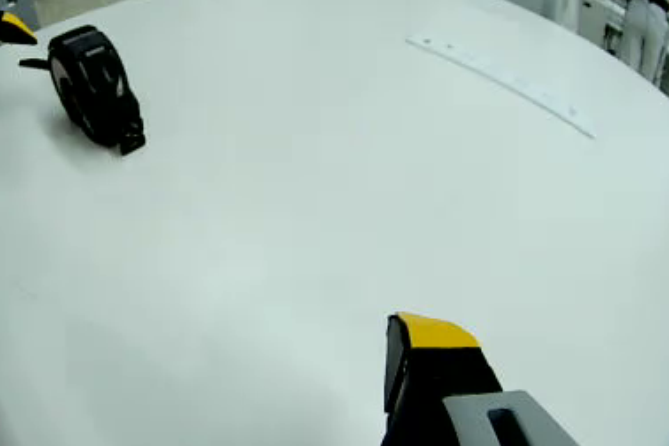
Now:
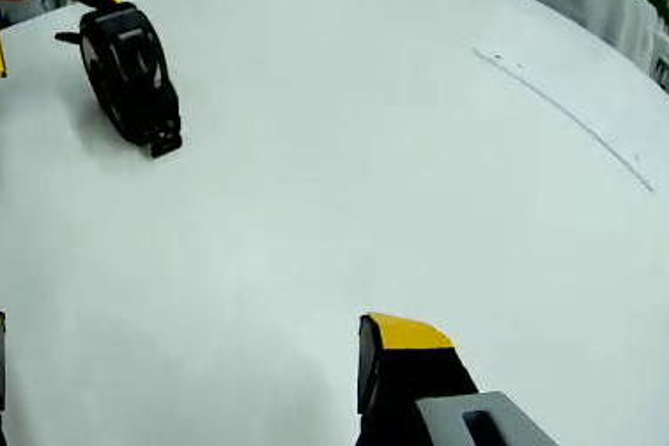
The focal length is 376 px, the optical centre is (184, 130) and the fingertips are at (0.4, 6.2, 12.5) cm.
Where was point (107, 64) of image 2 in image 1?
[76, 80]
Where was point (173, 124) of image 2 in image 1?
[137, 125]
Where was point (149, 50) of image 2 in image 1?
[112, 64]
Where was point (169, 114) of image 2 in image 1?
[132, 117]
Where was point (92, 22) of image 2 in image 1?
[61, 44]
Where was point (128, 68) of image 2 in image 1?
[95, 81]
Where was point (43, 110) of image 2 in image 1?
[17, 127]
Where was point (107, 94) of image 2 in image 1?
[77, 107]
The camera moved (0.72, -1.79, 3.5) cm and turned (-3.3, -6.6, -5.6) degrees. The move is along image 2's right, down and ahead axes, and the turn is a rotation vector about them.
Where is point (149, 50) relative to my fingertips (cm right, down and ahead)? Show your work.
Same point in image 1: (112, 64)
Lens distortion: small
Without the rotation = (112, 64) rotated by (3.3, 6.6, 5.6) degrees = (163, 38)
Shift in x = 163 - 149 = 14 px
Pixels from centre = 163 - 184 = -21 px
Depth = (focal length * move right - pixels from centre * move ahead) / shift = (376 * 0.72 - (-21) * 3.5) / 14 = (270.72 - (-73.5)) / 14 = 344.22 / 14 = 24.6 cm
Right of the camera: about -2.3 cm
Down from the camera: about -5.4 cm
From the fingertips = (right, down, depth) - fingertips = (-2.3, -5.4, 24.6) - (0.4, 6.2, 12.5) = (-2.7, -11.6, 12.1) cm
Between the fingers? no
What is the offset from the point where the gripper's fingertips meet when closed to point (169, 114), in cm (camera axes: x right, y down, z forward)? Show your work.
Same point in image 1: (132, 117)
Lens distortion: small
Without the rotation = (132, 117) rotated by (3.3, 6.6, 5.6) degrees = (178, 93)
Shift in y = 93 - 114 = -21 px
Pixels from centre = 93 - 130 = -37 px
Depth = (focal length * move down - pixels from centre * move ahead) / shift = (376 * (-1.79) - (-37) * 3.5) / (-21) = (-673.04 - (-129.5)) / (-21) = -543.54 / (-21) = 25.9 cm
Right of the camera = (x - centre x) * depth / focal length = (169 - 184) * 25.9 / 376 = -1.0 cm
Down from the camera = (y - centre y) * depth / focal length = (114 - 130) * 25.9 / 376 = -1.1 cm
From the fingertips = (right, down, depth) - fingertips = (-1.0, -1.1, 25.9) - (0.4, 6.2, 12.5) = (-1.4, -7.3, 13.4) cm
Between the fingers? no
